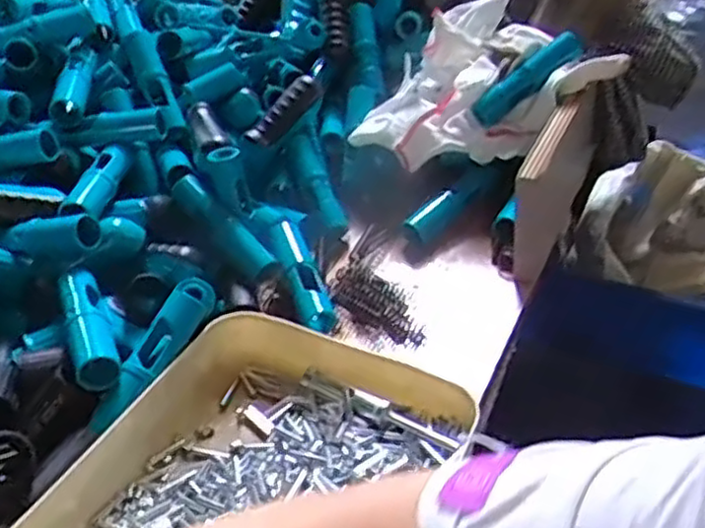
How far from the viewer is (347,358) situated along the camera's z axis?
1.723 feet

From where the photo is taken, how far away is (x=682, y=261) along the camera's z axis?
1085 mm

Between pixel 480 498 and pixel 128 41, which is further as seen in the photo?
pixel 128 41

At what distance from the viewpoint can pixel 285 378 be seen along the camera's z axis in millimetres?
562

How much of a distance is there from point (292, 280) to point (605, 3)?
457 mm

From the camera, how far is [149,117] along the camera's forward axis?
27.24 inches

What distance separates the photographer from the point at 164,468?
1.684 feet

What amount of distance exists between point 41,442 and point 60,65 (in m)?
0.442

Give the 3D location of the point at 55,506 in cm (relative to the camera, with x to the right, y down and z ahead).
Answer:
(-18.4, 15.1, 45.7)

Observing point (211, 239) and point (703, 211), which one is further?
point (703, 211)

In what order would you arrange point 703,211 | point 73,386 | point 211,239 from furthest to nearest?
point 703,211
point 211,239
point 73,386

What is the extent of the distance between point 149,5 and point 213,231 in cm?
32.1

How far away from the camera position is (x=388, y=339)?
2.001ft

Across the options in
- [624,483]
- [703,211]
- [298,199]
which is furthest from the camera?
[703,211]

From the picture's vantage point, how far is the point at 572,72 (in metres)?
0.656

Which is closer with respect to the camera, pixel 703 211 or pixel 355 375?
pixel 355 375

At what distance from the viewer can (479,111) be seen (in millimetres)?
709

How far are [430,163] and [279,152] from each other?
0.152m

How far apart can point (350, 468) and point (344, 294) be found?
20.9 cm

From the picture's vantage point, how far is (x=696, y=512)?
0.218 meters

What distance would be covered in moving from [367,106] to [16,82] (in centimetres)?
36.3

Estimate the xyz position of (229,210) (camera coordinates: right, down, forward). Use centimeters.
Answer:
(-11.2, -4.9, 66.3)

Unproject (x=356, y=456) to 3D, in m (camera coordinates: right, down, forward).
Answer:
(0.003, 0.124, 0.471)
